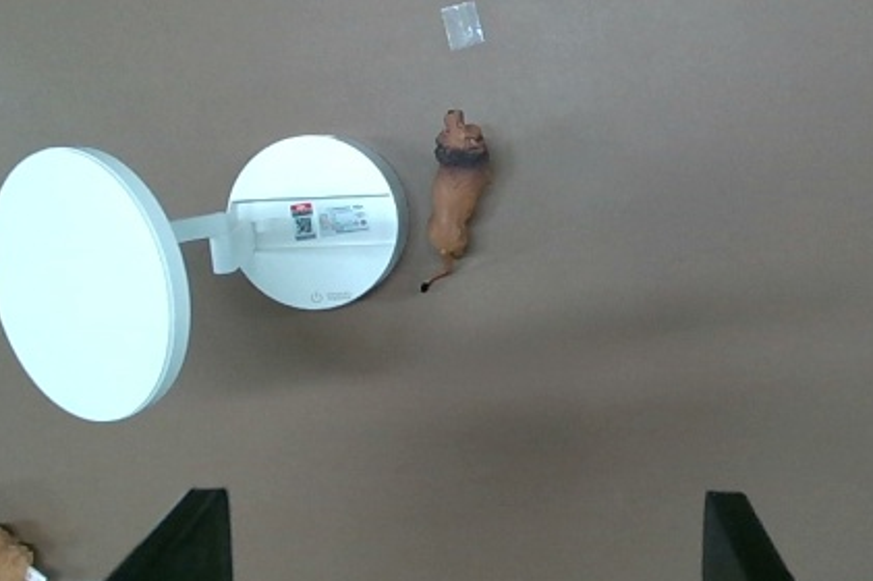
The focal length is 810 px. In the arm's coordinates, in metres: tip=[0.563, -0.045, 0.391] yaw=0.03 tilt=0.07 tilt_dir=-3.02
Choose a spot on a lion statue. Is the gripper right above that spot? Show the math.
Lion statue: at (455, 191)
Spot straight below the gripper: (546, 240)
Gap right in the picture ≈ -0.054 m
Gap up in the picture ≈ 0.040 m
Picture right, in the arm's axes = (cos(yaw), sin(yaw)) = (cos(0.03), sin(0.03)) = (1.000, 0.030)
Picture up, in the arm's axes = (-sin(yaw), cos(yaw)) = (-0.030, 1.000)
Move = gap right × picture right + gap up × picture up = -0.054 × (1.000, 0.030) + 0.040 × (-0.030, 1.000) = (-0.055, 0.038) m
Goal = tip + move = (0.563, -0.045) + (-0.055, 0.038) = (0.508, -0.007) m
Distance to move = √((-0.055)² + 0.038²) = 0.067 m
Lined up (within 0.02 m)? 0.067 ≥ 0.02, so no
